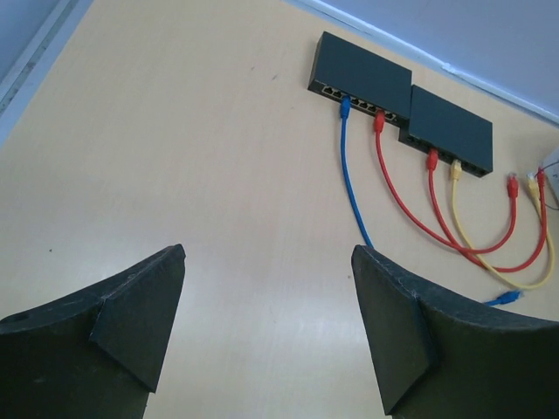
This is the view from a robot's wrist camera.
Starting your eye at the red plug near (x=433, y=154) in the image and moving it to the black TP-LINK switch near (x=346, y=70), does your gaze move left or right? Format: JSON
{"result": "left"}
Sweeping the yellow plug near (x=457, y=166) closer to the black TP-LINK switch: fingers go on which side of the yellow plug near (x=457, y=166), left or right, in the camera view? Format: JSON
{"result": "right"}
